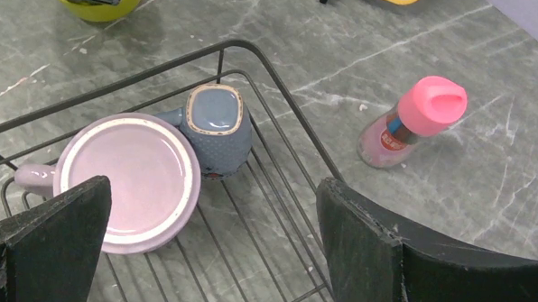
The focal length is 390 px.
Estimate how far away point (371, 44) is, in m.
0.471
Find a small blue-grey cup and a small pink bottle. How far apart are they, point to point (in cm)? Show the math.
Small blue-grey cup: pixel (211, 121), depth ≈ 28.9 cm
Small pink bottle: pixel (430, 108), depth ≈ 30.0 cm
Gap across the image ≈ 16.8 cm
Depth gap = 30.0 - 28.9 = 1.1 cm
Straight-line distance = sqrt(gap across the image^2 + depth gap^2) = sqrt(16.8^2 + 1.1^2) = 16.8 cm
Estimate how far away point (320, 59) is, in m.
0.457
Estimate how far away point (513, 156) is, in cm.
43.4
